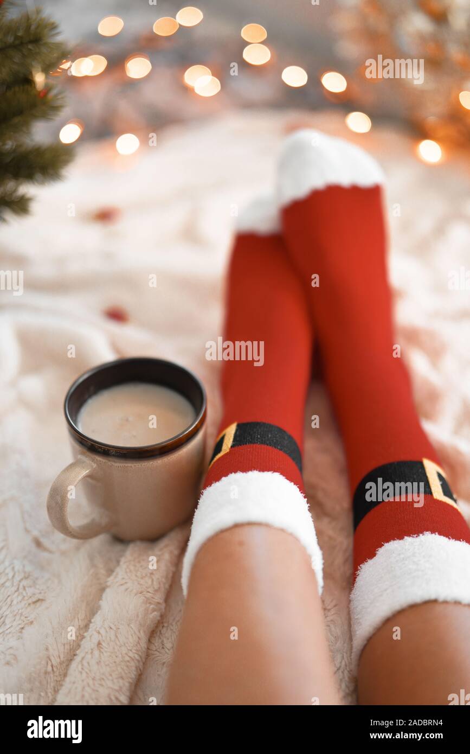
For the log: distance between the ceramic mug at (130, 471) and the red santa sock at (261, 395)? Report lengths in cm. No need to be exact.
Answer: Somewhere around 15 cm.
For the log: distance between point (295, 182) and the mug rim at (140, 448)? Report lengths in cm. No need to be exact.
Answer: Somewhere around 45 cm.
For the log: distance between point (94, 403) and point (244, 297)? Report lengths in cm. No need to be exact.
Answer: Somewhere around 28 cm.
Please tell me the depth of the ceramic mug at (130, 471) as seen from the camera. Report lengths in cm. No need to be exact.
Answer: 54 cm from the camera.
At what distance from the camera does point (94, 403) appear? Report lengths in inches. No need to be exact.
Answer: 23 in or so.
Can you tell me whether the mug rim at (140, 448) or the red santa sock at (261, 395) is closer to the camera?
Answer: That's the mug rim.
